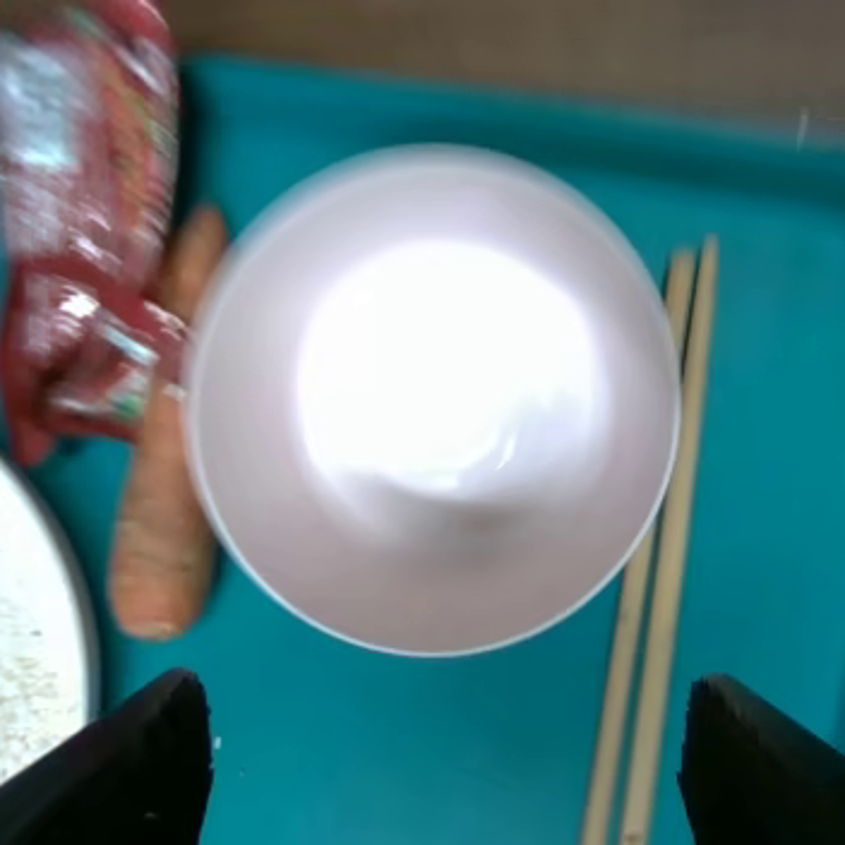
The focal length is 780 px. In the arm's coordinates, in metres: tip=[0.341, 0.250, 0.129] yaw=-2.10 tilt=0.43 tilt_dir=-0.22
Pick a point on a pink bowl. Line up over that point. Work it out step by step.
Pink bowl: at (433, 397)
Where the gripper would land: (504, 549)
Gap right in the picture ~ -0.019 m
Gap up in the picture ~ 0.041 m
Picture right, in the arm's axes = (cos(yaw), sin(yaw)) = (cos(-2.10), sin(-2.10)) = (-0.505, -0.863)
Picture up, in the arm's axes = (-sin(yaw), cos(yaw)) = (0.863, -0.505)
Move = gap right * picture right + gap up * picture up = -0.019 * (-0.505, -0.863) + 0.041 * (0.863, -0.505) = (0.045, -0.004) m
Target = tip + move = (0.341, 0.250) + (0.045, -0.004) = (0.386, 0.246) m
Length of the move = sqrt(0.045**2 + (-0.004)**2) = 0.045 m
Lined up before the move (within 0.02 m)? 0.045 >= 0.02, so no
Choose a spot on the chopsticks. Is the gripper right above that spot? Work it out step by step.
Chopsticks: at (670, 579)
Where the gripper would land: (504, 549)
Gap right in the picture ~ 0.047 m
Gap up in the picture ~ -0.011 m
Picture right, in the arm's axes = (cos(yaw), sin(yaw)) = (cos(-2.10), sin(-2.10)) = (-0.505, -0.863)
Picture up, in the arm's axes = (-sin(yaw), cos(yaw)) = (0.863, -0.505)
Move = gap right * picture right + gap up * picture up = 0.047 * (-0.505, -0.863) + (-0.011) * (0.863, -0.505) = (-0.033, -0.035) m
Target = tip + move = (0.341, 0.250) + (-0.033, -0.035) = (0.308, 0.215) m
Length of the move = sqrt((-0.033)**2 + (-0.035)**2) = 0.048 m
Lined up (within 0.02 m)? 0.048 >= 0.02, so no
